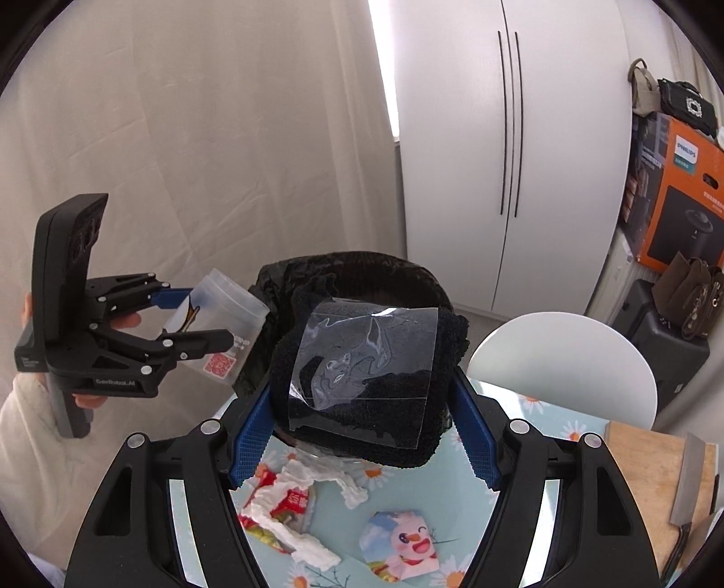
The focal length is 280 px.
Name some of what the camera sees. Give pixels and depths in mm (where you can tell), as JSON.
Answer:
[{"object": "red wrapper", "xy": [284, 510], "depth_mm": 272}, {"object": "cup", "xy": [216, 324], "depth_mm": 176}, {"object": "cartoon-print paper", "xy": [402, 542]}, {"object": "bin", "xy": [344, 271], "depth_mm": 379}, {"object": "white chair", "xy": [560, 362], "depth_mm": 375}, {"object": "cleaver", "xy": [688, 480]}]

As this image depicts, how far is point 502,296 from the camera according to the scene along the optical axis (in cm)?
129.9

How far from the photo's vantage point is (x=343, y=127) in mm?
770

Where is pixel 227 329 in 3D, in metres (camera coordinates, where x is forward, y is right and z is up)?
(0.180, -0.094, -0.020)

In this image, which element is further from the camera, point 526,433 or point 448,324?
point 448,324

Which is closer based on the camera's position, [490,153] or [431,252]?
[490,153]

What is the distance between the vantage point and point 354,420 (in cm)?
9.0

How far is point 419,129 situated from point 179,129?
3.121ft

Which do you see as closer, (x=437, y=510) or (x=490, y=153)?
(x=437, y=510)

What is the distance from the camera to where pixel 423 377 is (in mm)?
89

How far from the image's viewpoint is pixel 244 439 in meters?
0.07

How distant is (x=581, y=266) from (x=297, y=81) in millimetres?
1287

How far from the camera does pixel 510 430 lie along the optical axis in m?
0.07

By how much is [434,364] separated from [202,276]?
59.5cm

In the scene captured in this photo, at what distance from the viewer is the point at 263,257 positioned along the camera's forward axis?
2.253 ft

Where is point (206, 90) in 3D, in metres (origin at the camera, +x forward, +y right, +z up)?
(0.391, -0.325, 0.442)

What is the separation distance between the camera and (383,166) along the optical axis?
1.06 metres

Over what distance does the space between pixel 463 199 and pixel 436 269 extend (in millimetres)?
436
